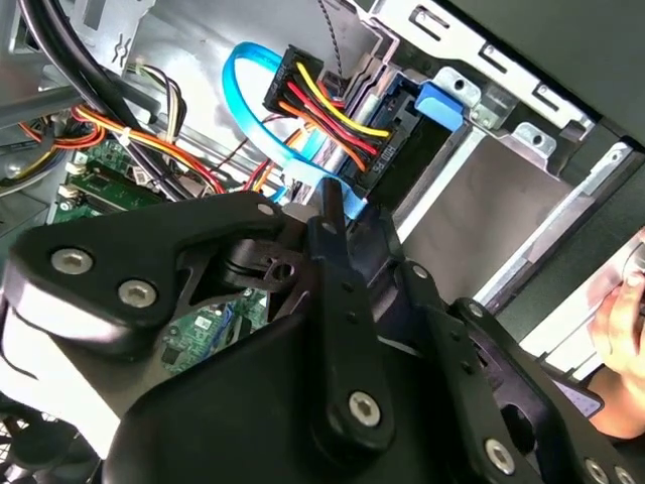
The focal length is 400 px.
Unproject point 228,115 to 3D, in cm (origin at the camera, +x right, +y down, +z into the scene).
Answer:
(-6.9, -9.2, 29.3)

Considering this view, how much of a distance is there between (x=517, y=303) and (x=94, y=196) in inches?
10.53

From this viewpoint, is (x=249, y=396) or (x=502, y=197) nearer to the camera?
(x=249, y=396)

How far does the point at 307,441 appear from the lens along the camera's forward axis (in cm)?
6.4

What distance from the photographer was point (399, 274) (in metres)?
0.12

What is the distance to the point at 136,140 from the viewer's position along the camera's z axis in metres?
0.20

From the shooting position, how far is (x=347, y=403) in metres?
0.06

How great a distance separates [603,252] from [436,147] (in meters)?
0.07

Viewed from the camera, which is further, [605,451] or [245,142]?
[245,142]

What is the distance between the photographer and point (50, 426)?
1.009 feet

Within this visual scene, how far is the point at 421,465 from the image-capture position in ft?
0.22

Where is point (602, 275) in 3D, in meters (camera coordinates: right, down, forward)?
(0.252, 0.032, 0.355)

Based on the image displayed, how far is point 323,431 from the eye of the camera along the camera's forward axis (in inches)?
2.46

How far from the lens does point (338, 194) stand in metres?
0.14

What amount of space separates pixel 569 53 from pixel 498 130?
3.2 cm

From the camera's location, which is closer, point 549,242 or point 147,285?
point 147,285

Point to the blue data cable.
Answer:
(239,105)

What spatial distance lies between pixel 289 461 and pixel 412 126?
0.12 m
